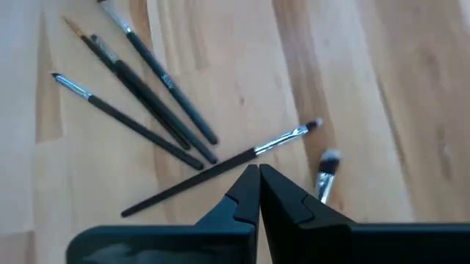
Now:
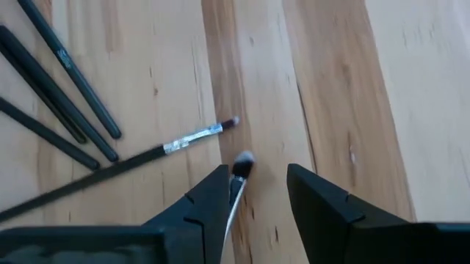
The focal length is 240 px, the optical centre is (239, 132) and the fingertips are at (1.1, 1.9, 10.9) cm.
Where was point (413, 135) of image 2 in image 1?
out of view
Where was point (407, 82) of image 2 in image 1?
out of view
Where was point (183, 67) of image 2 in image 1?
[264, 76]
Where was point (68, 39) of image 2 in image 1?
[166, 63]
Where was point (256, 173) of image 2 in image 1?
[342, 169]
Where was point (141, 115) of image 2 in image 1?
[232, 123]
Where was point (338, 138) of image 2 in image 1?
[427, 133]
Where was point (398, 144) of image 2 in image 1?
out of view
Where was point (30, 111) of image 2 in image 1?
[145, 125]
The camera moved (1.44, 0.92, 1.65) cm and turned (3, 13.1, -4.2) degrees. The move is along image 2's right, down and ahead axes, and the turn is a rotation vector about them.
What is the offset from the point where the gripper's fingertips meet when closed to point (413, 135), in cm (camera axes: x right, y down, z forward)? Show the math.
Match in image 1: out of view, so can't triangulate
Estimated depth ≈ 11.6 cm
Right of the camera = (x − centre x) × depth ÷ focal length = (413 − 239) × 11.6 ÷ 240 = 8.4 cm
Down from the camera = (y − centre y) × depth ÷ focal length = (135 − 132) × 11.6 ÷ 240 = 0.1 cm
From the fingertips = (right, down, depth) − fingertips = (8.4, 0.1, 11.6) − (1.1, 1.9, 10.9) = (7.3, -1.8, 0.7) cm
Between the fingers? no
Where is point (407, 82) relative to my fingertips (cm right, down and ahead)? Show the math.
Match in image 1: out of view, so can't triangulate
Estimated depth ≈ 11.9 cm
Right of the camera ≈ 8.5 cm
Down from the camera ≈ -2.5 cm
From the fingertips = (right, down, depth) − fingertips = (8.5, -2.5, 11.9) − (1.1, 1.9, 10.9) = (7.4, -4.4, 1.0) cm
Between the fingers? no
